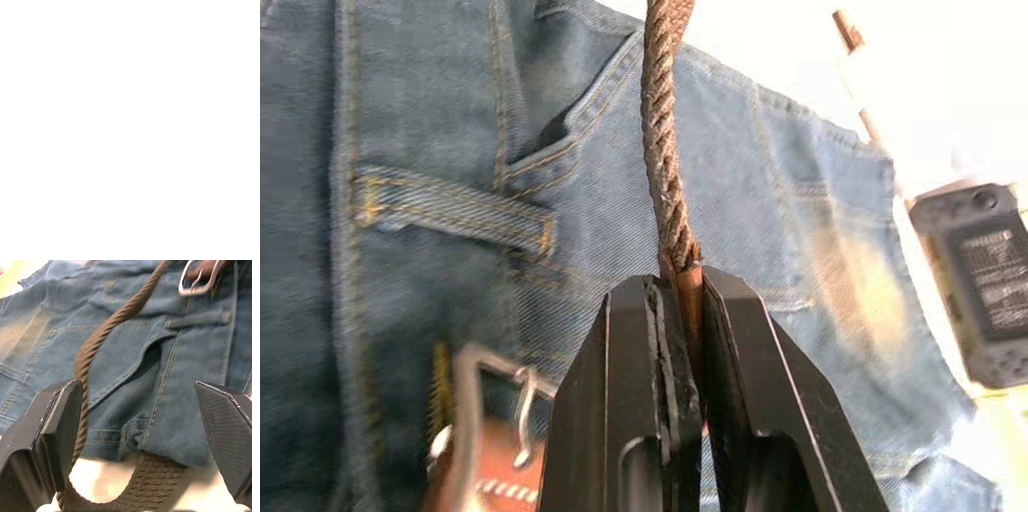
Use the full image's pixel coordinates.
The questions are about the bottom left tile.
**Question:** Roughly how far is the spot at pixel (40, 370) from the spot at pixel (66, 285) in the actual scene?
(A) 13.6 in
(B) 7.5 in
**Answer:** (B)

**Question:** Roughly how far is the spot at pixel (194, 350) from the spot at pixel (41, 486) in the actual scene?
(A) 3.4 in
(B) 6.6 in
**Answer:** (B)

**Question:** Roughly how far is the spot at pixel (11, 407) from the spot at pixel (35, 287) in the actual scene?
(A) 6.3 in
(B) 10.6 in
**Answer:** (B)

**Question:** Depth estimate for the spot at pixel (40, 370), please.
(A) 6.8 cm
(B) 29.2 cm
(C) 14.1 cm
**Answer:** (B)

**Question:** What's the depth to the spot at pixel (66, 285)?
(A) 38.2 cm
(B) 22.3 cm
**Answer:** (A)

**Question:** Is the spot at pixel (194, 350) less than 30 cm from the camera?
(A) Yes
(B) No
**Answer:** (A)

